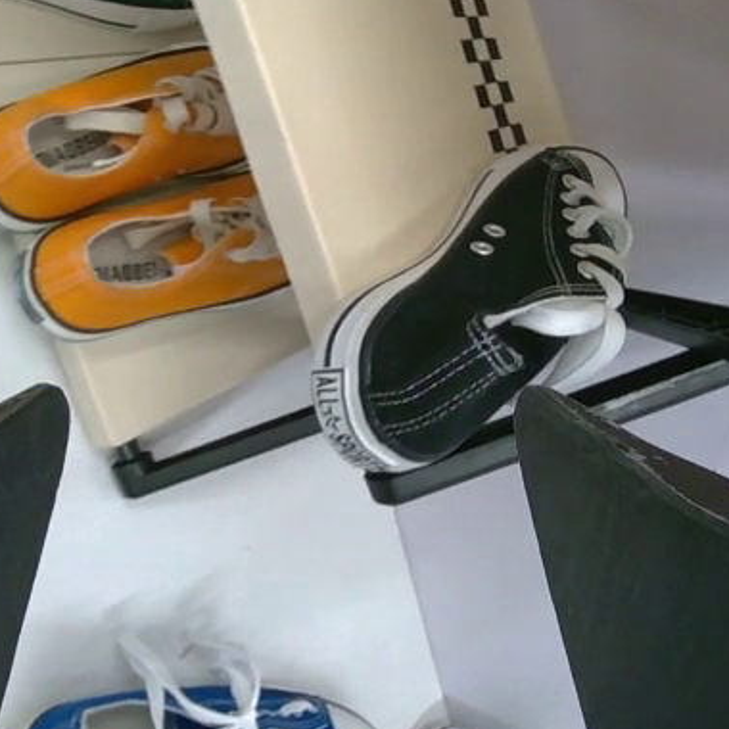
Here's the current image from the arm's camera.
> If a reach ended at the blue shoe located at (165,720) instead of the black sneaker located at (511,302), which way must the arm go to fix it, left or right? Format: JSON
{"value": "right"}
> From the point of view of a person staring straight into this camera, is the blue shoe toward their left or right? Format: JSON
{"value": "right"}
